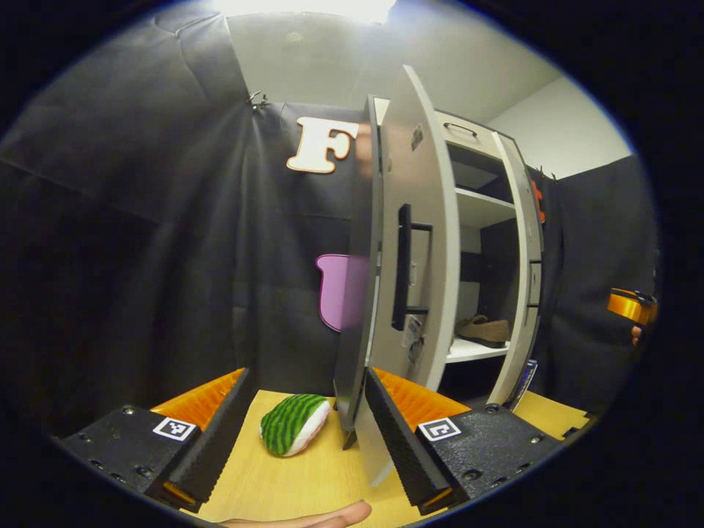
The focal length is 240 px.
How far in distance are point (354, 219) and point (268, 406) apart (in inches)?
30.08

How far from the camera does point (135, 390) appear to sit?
0.751 feet

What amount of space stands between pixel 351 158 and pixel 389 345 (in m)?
0.74

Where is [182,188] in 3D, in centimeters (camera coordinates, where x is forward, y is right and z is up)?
(39.1, -36.2, 19.5)

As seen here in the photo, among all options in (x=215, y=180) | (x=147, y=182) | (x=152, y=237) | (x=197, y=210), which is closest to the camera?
(x=147, y=182)

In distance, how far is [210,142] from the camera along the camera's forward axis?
18.25 inches

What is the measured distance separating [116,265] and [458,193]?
2.446ft

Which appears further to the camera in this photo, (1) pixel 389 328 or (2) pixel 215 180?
(2) pixel 215 180

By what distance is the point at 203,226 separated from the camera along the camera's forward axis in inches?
20.01

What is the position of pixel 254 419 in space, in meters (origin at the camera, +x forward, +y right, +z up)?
(0.541, -0.282, -0.568)

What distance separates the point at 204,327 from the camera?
50.2cm

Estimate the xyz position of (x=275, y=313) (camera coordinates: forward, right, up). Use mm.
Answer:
(739, -253, -190)

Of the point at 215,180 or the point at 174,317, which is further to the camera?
the point at 215,180

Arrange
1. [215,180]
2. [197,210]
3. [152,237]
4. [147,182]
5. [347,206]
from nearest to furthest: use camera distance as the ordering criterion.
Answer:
[147,182] → [152,237] → [197,210] → [215,180] → [347,206]

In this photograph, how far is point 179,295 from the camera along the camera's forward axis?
1.368 ft

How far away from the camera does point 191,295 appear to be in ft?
1.51

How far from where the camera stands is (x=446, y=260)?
0.20 metres

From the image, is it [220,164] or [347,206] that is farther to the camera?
[347,206]

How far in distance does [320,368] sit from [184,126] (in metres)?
0.93

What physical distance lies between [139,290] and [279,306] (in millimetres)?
486

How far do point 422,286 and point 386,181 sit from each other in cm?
28.1

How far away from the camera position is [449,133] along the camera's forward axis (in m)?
0.52

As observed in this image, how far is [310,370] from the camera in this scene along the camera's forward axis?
75.8 centimetres
